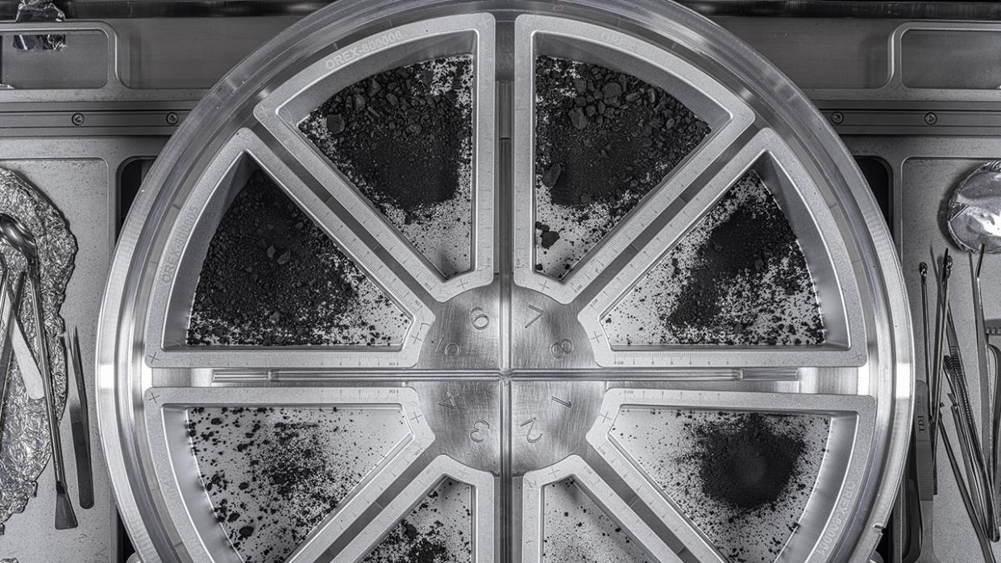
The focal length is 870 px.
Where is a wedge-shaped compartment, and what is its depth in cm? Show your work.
Position in the image: (604, 144)
Endpoints: (542, 288), (648, 44)
Size in the image = √((648 - 542)² + (288 - 44)²) = 266 px
Real size ≈ 10.3 cm
Depth = focal length × real size / size in the image = 870 × 10.3 / 266 = 33.7 cm
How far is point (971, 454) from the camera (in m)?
0.348
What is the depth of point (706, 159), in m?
0.321
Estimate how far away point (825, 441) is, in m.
0.337
